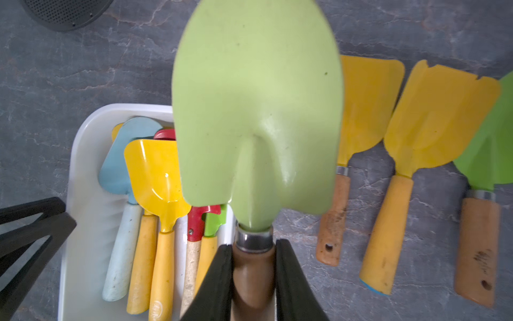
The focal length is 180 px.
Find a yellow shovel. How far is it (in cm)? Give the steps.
Location: (150, 155)
Edges: (151, 139), (173, 289)
Size in the image = sqrt((173 - 151)^2 + (289 - 139)^2) = 152 px
Real size: about 16.5 cm
Distance = focal length * real size / size in the image = 180 * 16.5 / 152 = 19.5 cm
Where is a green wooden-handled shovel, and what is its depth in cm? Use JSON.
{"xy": [259, 88], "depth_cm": 7.4}
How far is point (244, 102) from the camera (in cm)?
7.5
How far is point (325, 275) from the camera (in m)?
0.198
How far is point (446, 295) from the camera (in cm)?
18.0
